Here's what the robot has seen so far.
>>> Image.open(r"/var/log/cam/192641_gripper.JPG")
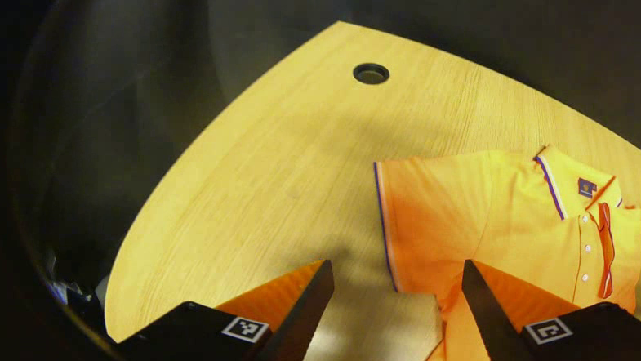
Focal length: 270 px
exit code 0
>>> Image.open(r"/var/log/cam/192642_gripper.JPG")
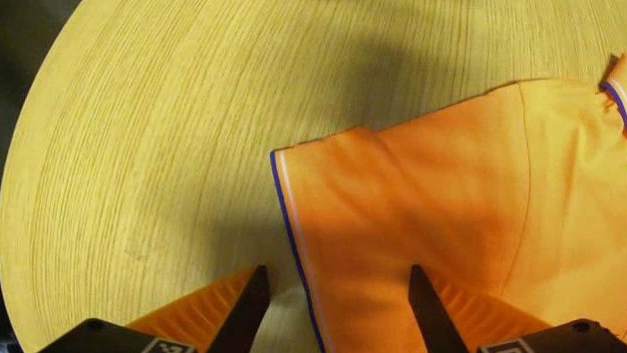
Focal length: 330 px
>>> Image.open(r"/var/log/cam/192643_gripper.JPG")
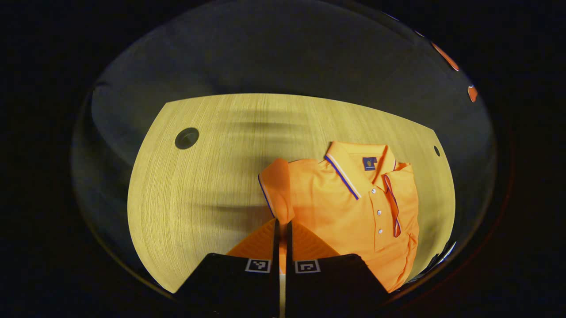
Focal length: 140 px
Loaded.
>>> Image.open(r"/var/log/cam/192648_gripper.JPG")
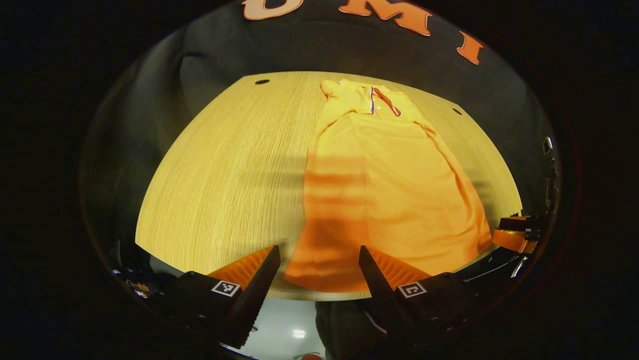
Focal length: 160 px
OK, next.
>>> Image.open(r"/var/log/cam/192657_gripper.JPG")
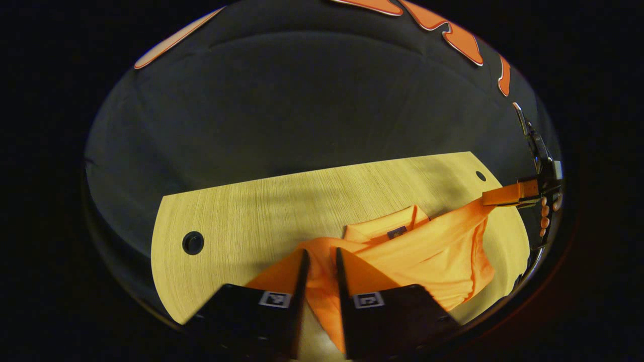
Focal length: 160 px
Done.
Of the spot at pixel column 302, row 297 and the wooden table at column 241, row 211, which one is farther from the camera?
The wooden table at column 241, row 211

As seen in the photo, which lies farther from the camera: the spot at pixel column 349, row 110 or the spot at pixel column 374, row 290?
The spot at pixel column 349, row 110

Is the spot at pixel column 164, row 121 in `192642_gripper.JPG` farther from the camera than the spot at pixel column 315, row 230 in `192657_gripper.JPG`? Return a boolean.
False

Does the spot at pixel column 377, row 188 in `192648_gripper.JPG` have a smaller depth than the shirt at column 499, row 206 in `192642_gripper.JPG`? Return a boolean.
False

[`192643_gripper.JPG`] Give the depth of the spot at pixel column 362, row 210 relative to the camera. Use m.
0.212 meters

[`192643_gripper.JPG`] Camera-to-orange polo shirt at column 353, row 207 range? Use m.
0.213 meters

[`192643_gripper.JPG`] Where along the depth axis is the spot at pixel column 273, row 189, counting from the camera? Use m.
0.162 meters

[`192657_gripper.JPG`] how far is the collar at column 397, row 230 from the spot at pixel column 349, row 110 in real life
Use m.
0.252 meters

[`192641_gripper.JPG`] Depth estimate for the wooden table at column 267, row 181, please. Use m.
0.293 meters

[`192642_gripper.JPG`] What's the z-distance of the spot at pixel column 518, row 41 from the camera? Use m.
0.170 meters

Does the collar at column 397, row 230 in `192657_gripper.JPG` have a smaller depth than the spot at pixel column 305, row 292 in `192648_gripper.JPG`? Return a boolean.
False

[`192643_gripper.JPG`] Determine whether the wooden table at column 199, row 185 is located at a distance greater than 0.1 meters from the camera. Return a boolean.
True

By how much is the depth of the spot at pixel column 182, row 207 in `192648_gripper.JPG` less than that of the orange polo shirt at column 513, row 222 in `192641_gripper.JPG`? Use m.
0.045 meters

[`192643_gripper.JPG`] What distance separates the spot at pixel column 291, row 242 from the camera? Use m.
0.097 meters

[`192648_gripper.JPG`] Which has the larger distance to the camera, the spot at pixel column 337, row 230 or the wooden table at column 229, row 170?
The wooden table at column 229, row 170

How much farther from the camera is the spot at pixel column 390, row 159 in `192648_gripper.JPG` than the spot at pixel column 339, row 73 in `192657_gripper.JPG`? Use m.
0.063 meters

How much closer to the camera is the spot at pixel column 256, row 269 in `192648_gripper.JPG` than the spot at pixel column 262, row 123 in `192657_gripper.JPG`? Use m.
0.141 meters

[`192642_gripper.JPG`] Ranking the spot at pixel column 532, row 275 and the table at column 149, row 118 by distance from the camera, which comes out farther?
The table at column 149, row 118

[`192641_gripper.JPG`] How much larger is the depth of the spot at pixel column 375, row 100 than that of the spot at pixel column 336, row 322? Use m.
0.139 meters

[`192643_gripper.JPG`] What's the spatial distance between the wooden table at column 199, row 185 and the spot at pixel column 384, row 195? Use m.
0.358 meters

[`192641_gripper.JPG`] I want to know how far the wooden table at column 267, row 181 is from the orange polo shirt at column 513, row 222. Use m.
0.280 meters

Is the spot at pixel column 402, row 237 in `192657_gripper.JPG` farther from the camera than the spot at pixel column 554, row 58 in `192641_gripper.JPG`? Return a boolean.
False

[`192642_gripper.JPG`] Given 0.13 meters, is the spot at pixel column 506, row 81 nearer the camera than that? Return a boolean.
False

